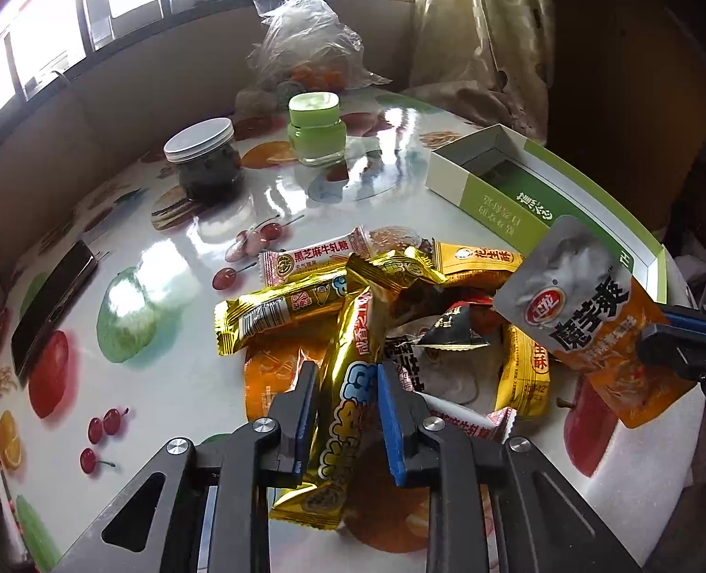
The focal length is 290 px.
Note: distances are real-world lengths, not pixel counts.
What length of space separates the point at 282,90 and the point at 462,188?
32.8cm

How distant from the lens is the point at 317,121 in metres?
0.228

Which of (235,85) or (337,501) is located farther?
(235,85)

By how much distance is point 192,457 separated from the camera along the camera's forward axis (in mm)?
60

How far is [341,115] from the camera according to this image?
0.348 meters

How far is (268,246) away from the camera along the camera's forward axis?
0.203 meters

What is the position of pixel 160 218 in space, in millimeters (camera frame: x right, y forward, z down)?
(-189, 231, -69)

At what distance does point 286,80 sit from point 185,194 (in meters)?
0.253

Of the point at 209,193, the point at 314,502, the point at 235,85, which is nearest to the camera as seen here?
the point at 314,502

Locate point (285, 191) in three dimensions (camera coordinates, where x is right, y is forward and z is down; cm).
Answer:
(-6.0, 24.2, -8.5)

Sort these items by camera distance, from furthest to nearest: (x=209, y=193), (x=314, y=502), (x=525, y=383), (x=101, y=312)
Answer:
(x=209, y=193) > (x=101, y=312) > (x=525, y=383) > (x=314, y=502)

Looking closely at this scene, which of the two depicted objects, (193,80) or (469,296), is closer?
(469,296)

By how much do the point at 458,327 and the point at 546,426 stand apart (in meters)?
0.088

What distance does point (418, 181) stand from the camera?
248 mm

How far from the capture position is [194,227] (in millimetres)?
219

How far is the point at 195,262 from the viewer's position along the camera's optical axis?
196mm

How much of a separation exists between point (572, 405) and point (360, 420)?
0.460 ft

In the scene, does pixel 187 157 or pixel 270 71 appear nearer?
pixel 187 157

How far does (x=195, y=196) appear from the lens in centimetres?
24.0

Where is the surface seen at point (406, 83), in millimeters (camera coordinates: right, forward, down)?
(145, 608, -536)

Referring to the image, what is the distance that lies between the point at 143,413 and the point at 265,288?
0.114m

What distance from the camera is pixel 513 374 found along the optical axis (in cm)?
12.8

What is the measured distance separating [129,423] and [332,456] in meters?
0.137
